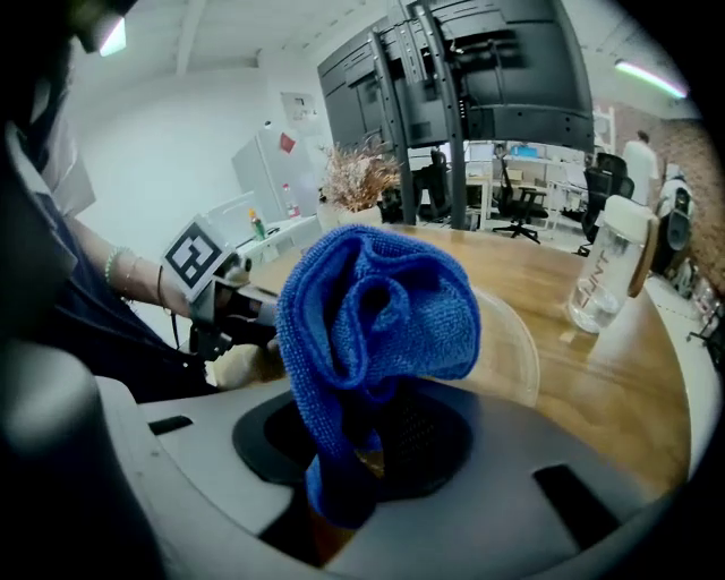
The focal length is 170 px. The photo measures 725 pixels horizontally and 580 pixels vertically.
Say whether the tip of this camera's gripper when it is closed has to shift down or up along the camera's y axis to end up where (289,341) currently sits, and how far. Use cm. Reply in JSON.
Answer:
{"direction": "up", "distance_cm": 3.3}

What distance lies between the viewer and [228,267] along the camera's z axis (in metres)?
0.167

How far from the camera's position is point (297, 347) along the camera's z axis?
6.0 cm

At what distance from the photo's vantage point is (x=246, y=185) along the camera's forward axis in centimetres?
132.6

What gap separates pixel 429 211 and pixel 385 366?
194.9cm

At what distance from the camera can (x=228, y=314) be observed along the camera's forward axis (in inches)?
6.55

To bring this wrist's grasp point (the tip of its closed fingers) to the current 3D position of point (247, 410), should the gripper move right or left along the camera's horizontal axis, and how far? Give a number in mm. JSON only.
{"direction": "left", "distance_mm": 39}

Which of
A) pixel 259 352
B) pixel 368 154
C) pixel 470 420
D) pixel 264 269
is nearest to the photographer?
pixel 470 420

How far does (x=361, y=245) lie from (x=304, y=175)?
178.5 cm

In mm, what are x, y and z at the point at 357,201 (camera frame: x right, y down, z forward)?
(-8, -240, 442)

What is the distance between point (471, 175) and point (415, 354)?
2.403 meters

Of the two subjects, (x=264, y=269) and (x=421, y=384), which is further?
(x=264, y=269)

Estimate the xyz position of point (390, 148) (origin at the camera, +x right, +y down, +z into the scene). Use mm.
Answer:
(119, -551, 562)

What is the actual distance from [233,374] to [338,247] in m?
0.268

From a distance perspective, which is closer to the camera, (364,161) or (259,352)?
(259,352)

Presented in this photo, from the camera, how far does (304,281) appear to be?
0.208 ft

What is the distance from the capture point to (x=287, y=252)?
1.929 feet

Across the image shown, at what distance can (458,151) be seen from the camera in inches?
15.74

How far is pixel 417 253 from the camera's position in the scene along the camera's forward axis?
0.069 meters

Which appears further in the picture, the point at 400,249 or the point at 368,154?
the point at 368,154

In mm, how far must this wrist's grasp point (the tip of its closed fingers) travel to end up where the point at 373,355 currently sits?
45

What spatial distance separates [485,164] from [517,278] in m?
2.283

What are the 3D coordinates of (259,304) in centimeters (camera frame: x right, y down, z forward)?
(-11.1, 1.8, 17.5)

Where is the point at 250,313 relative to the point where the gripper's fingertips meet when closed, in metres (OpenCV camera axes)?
(-0.117, -0.025, 0.068)

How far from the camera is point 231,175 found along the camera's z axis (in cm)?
128.2

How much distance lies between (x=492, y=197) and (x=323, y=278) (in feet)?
9.495

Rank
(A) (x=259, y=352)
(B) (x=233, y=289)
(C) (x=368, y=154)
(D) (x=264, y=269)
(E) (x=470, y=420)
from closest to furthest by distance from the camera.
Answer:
(E) (x=470, y=420) → (B) (x=233, y=289) → (A) (x=259, y=352) → (C) (x=368, y=154) → (D) (x=264, y=269)
